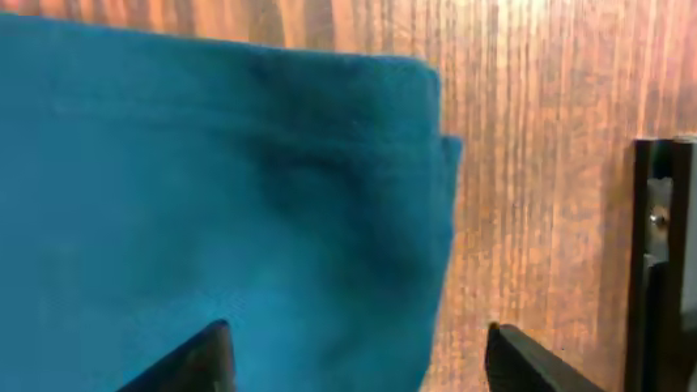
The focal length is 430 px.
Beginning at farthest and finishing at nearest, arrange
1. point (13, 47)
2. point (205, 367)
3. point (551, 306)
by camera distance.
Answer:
point (551, 306), point (13, 47), point (205, 367)

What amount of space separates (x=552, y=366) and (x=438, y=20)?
0.084 meters

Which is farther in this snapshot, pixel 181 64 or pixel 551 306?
pixel 551 306

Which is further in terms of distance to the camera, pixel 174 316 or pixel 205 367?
pixel 174 316

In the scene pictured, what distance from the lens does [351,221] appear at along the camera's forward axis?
116mm

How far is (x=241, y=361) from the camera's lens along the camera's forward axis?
121 millimetres

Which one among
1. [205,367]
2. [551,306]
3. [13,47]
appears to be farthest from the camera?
[551,306]

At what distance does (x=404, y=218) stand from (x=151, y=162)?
6.7 cm

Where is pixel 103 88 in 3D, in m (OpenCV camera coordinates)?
(-0.059, -0.026, 0.105)

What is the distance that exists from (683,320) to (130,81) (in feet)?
0.509

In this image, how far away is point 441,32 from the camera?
0.356ft

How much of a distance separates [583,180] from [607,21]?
0.146 ft

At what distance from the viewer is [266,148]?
112 millimetres

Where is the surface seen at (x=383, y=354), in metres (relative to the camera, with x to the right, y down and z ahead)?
(0.010, 0.046, 0.123)

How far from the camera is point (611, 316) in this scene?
128 mm

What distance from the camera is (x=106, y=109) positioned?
10.7cm

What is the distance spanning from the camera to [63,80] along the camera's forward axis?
0.342 ft

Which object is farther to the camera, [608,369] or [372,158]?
[608,369]

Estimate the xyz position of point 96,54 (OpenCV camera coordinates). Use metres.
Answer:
(-0.060, -0.034, 0.103)

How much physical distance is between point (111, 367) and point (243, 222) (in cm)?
5.4

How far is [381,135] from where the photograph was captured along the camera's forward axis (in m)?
0.110

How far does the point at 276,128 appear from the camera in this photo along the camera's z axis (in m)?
0.111

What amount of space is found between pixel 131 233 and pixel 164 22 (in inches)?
2.12
